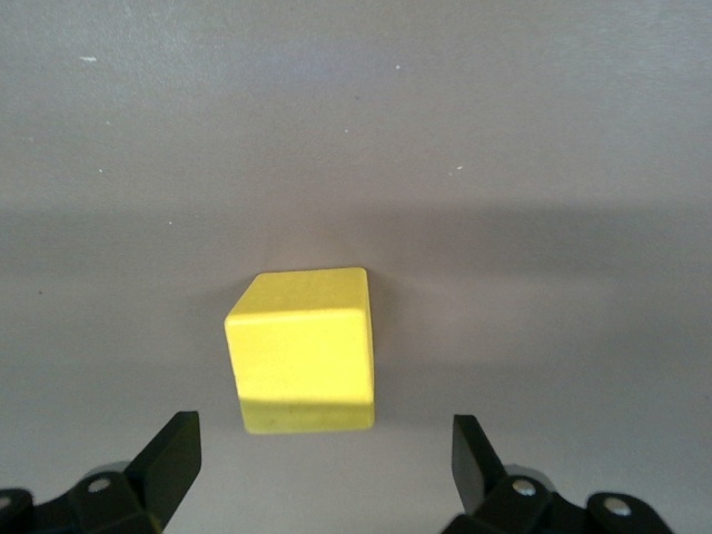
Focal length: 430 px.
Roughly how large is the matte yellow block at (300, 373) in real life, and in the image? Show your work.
Actual size ≈ 6.4 cm
Opposite edges: (294, 272), (304, 431)
Size in the image = √((304 - 294)² + (431 - 272)²) = 159 px
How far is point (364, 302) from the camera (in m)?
0.155
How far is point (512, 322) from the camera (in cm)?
19.9
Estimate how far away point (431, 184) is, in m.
0.181
